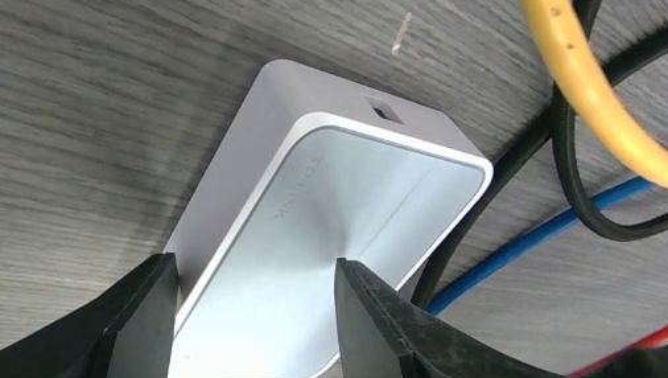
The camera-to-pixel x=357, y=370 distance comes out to 4 inches.
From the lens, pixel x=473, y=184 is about 6 inches away.
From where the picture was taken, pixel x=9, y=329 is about 6 inches away.
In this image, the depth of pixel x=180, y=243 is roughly 6 inches.
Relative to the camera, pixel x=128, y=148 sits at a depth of 5 inches.
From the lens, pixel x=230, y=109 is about 5 inches away.
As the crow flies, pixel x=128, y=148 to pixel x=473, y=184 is 4 inches.
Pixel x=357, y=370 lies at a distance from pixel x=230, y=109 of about 3 inches.
